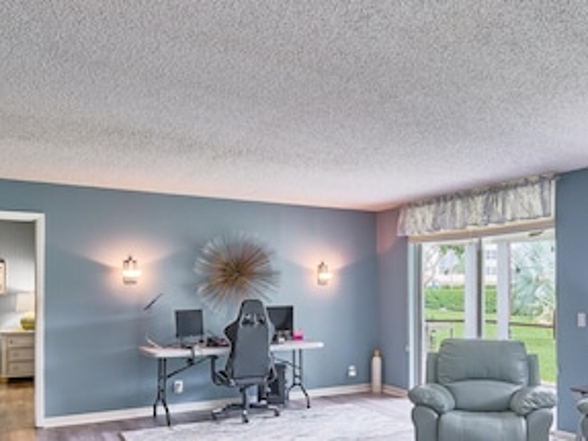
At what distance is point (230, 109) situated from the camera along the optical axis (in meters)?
3.67

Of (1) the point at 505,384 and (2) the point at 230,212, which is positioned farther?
(2) the point at 230,212

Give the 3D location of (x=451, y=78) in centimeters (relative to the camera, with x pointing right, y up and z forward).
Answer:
(81, 70, 299)

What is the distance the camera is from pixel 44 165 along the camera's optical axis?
551 cm

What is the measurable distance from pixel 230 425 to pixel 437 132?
360 cm

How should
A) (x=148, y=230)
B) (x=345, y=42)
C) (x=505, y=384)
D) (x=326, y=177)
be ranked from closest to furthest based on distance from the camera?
1. (x=345, y=42)
2. (x=505, y=384)
3. (x=326, y=177)
4. (x=148, y=230)

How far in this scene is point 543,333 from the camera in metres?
5.59

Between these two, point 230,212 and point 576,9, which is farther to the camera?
point 230,212

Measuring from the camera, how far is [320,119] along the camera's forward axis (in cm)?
380

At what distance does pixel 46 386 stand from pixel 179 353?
1.32 metres

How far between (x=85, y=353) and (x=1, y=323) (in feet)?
12.6

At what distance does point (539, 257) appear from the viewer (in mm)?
5702

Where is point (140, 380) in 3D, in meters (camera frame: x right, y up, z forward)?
(-1.60, -1.74, 6.48)

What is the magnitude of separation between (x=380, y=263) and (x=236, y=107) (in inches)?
182

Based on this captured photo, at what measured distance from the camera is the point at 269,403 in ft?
21.5

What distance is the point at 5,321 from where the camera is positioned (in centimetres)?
945

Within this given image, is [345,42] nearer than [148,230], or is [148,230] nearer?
[345,42]

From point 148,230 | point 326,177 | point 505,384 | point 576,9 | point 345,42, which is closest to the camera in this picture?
point 576,9

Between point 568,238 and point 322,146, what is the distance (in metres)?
2.40

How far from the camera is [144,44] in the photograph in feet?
9.12

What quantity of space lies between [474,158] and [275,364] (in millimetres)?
3112

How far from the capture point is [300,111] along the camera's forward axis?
3.64m

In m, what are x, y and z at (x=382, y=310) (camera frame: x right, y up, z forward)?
(1.21, -1.22, 7.75)
